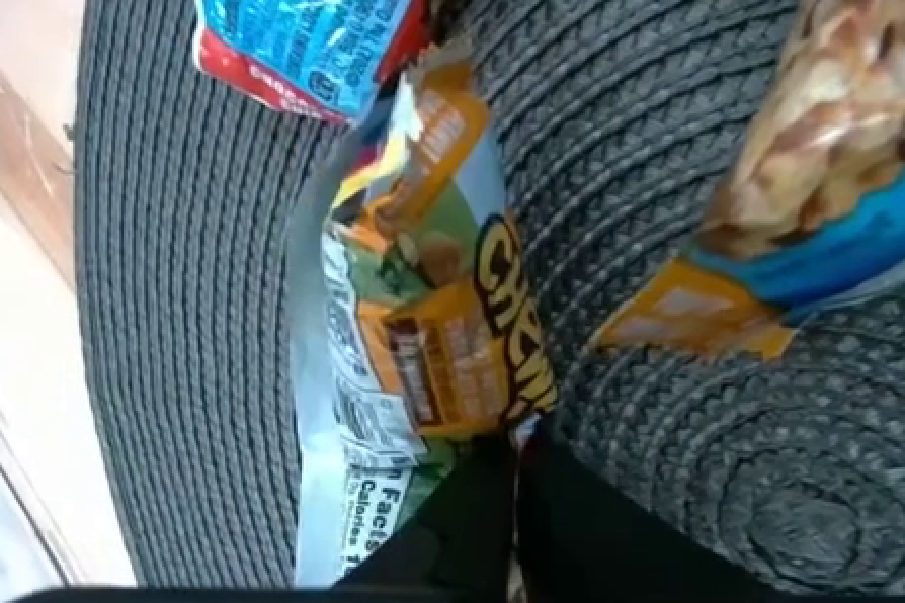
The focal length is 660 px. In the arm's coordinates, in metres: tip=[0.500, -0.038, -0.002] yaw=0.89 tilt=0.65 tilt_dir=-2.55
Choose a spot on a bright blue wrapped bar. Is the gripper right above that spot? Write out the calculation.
Bright blue wrapped bar: pixel (877, 122)
Where the gripper would land: (519, 467)
Gap right in the image ≈ 0.050 m
Gap up in the image ≈ 0.045 m
Image right, in the arm's axes = (cos(yaw), sin(yaw)) = (cos(0.89), sin(0.89)) = (0.629, 0.777)
Image up, in the arm's axes = (-sin(yaw), cos(yaw)) = (-0.777, 0.629)
Move = gap right × image right + gap up × image up = 0.050 × (0.629, 0.777) + 0.045 × (-0.777, 0.629) = (-0.004, 0.067) m
Target = tip + move = (0.500, -0.038) + (-0.004, 0.067) = (0.496, 0.029) m
Length of the move = √((-0.004)² + 0.067²) = 0.067 m
Lined up (within 0.02 m)? 0.067 ≥ 0.02, so no
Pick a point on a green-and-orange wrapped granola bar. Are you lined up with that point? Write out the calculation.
Green-and-orange wrapped granola bar: pixel (412, 357)
Where the gripper would land: (519, 467)
Gap right in the image ≈ -0.001 m
Gap up in the image ≈ 0.022 m
Image right, in the arm's axes = (cos(yaw), sin(yaw)) = (cos(0.89), sin(0.89)) = (0.629, 0.777)
Image up, in the arm's axes = (-sin(yaw), cos(yaw)) = (-0.777, 0.629)
Move = gap right × image right + gap up × image up = -0.001 × (0.629, 0.777) + 0.022 × (-0.777, 0.629) = (-0.018, 0.013) m
Target = tip + move = (0.500, -0.038) + (-0.018, 0.013) = (0.482, -0.025) m
Length of the move = √((-0.018)² + 0.013²) = 0.022 m
Lined up (within 0.02 m)? 0.022 ≥ 0.02, so no
